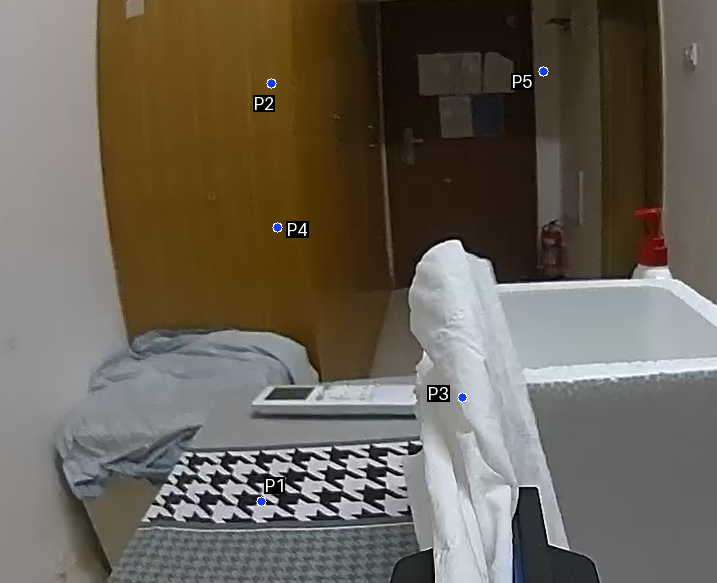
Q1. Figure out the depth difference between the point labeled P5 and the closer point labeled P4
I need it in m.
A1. 2.09 m

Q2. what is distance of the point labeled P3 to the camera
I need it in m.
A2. 0.12 m

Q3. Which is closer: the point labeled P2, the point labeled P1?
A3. the point labeled P1

